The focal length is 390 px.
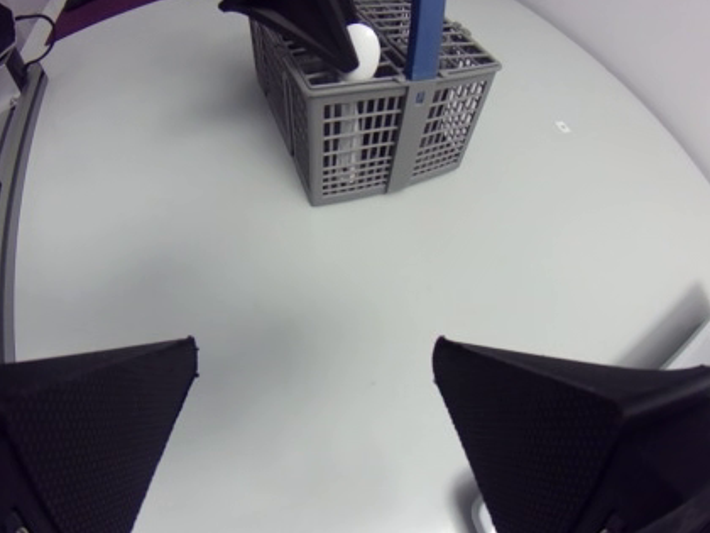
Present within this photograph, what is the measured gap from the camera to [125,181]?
31.2 centimetres

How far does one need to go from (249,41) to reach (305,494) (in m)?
0.51

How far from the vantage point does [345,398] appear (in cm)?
24.2

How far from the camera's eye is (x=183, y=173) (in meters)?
0.32

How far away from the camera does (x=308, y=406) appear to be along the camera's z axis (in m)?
0.24

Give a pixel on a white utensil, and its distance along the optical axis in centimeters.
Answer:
(362, 49), 19.3 centimeters

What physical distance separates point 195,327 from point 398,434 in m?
0.16

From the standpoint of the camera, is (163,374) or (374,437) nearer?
(163,374)

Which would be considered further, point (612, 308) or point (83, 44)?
point (83, 44)

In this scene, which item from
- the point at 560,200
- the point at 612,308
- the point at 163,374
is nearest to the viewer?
the point at 163,374

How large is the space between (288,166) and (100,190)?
187 mm

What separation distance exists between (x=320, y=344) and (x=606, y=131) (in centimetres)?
45.2

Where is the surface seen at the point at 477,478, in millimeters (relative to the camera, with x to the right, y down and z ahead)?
(30, 51, 79)

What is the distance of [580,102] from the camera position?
43.2 centimetres

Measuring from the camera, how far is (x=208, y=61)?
41.0 cm

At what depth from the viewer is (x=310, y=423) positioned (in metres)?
0.23

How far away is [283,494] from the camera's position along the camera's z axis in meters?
0.21

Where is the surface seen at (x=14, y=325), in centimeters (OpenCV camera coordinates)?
(-29.2, 5.7, 23.3)
